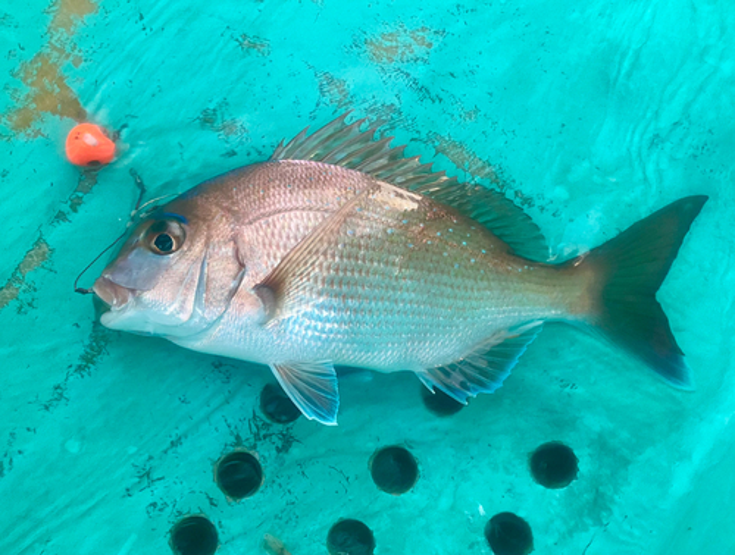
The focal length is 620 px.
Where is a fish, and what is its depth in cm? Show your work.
Position in the image: (379, 272)
Endpoints: (115, 259), (657, 289)
Size in the image = √((657 − 115)² + (289 − 259)²) = 543 px
Actual size ≈ 31.8 cm
Depth = focal length × actual size ÷ size in the image = 620 × 31.8 ÷ 543 = 36.3 cm
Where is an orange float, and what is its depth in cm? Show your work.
Position in the image: (88, 146)
Endpoints: (66, 138), (113, 154)
Size in the image = √((113 − 66)² + (154 − 138)²) = 50 px
Actual size ≈ 3.1 cm
Depth = focal length × actual size ÷ size in the image = 620 × 3.1 ÷ 50 = 38.4 cm
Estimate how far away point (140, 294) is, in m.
0.341
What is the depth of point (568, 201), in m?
0.425
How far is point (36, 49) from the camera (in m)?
0.398
